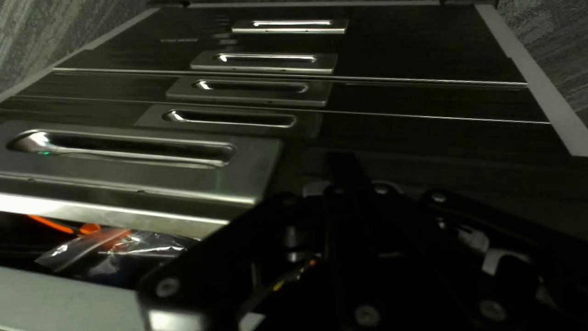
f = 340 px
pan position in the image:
pan not found
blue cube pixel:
not visible
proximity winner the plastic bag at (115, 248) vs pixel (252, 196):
pixel (252, 196)
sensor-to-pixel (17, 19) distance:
1.159 m
